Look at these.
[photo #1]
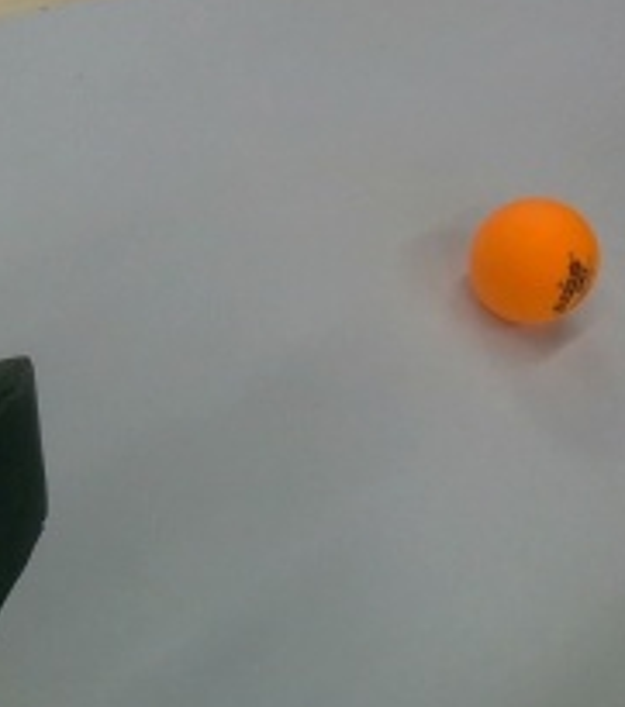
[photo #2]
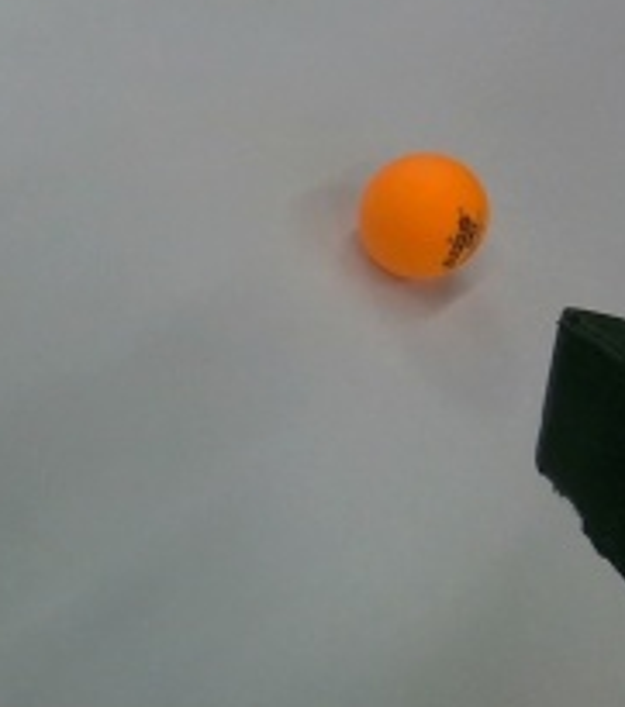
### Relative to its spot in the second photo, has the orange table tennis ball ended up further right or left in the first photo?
right

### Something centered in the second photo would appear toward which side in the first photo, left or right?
right

